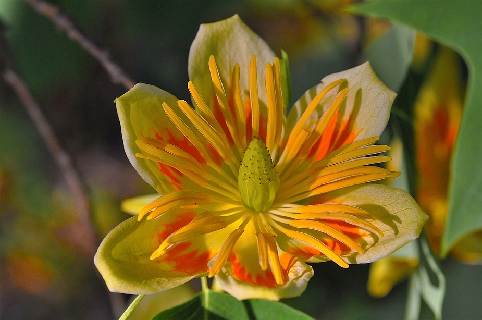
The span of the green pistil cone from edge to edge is 11 millimetres.
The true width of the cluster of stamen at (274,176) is 66 millimetres.
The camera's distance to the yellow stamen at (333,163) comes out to 180 millimetres.
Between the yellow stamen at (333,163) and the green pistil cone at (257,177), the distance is 20 millimetres.
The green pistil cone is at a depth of 183 millimetres.
